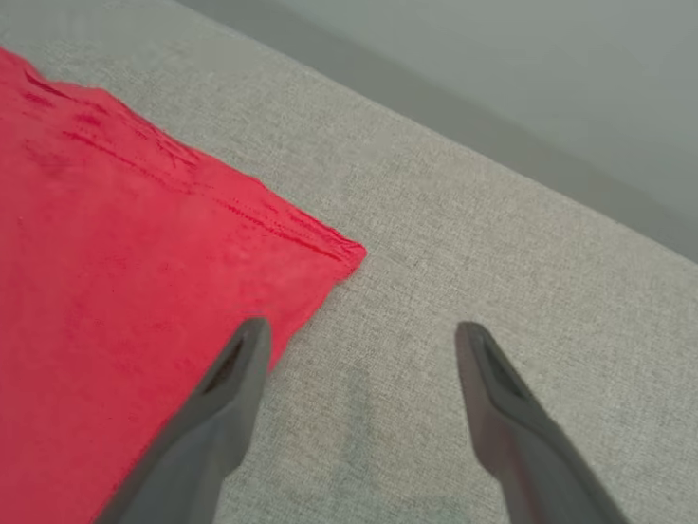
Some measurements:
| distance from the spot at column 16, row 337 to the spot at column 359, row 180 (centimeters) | 17.9 |
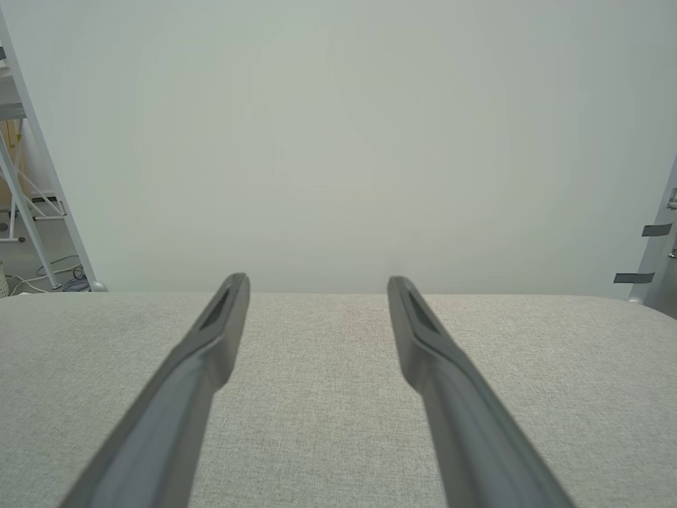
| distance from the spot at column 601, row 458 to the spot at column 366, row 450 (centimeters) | 16.9 |
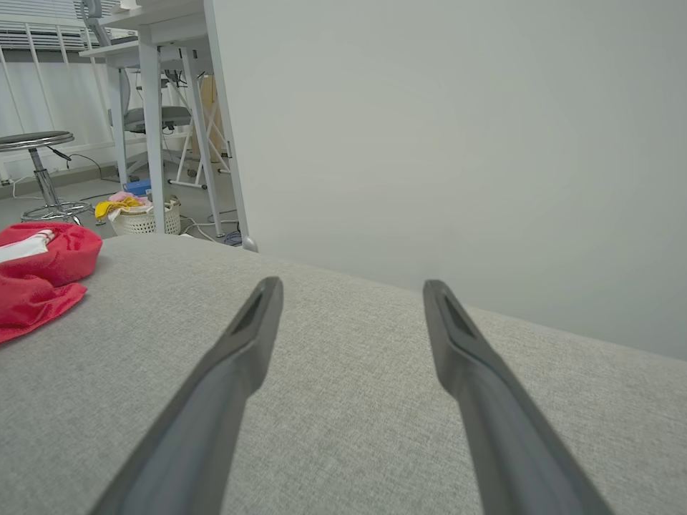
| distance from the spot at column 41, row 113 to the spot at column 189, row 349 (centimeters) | 309.7 |
